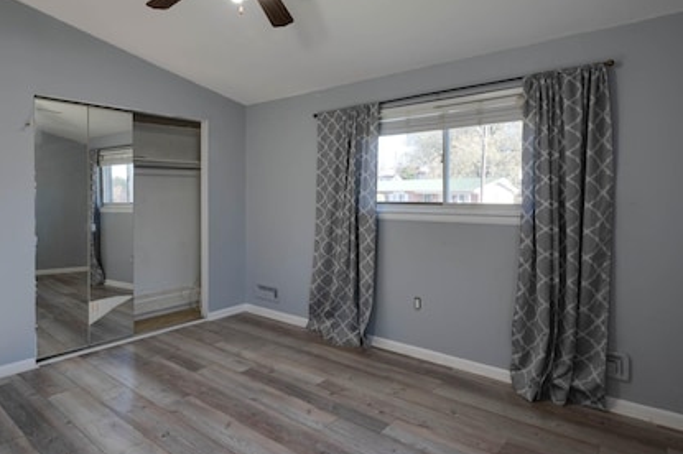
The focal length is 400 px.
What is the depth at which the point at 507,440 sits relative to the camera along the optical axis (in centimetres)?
231

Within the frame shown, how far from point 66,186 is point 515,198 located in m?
3.55

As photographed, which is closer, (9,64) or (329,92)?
(9,64)

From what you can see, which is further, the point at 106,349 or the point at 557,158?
the point at 106,349

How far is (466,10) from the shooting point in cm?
244

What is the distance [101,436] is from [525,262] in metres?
2.76

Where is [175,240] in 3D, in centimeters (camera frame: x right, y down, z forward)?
(-180, 13, 430)

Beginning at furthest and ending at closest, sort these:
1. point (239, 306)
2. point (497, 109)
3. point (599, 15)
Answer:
point (239, 306)
point (497, 109)
point (599, 15)

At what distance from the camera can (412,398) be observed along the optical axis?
9.01 ft

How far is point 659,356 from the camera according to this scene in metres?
2.47

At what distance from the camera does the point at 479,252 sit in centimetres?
306

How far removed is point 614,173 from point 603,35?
2.87ft

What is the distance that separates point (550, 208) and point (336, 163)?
5.96 ft

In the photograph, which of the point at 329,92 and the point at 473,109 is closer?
the point at 473,109

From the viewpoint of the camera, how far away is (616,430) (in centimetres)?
242

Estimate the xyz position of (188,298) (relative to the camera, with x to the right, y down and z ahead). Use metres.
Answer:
(-1.73, 0.79, 4.53)

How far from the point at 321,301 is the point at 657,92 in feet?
9.74

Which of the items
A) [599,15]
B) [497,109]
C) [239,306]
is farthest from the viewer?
[239,306]

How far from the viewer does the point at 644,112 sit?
241 centimetres

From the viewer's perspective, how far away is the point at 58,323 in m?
3.30

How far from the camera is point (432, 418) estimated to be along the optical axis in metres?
2.52

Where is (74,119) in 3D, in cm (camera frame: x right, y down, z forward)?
(-224, -91, 323)

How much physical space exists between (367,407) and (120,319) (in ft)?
8.16
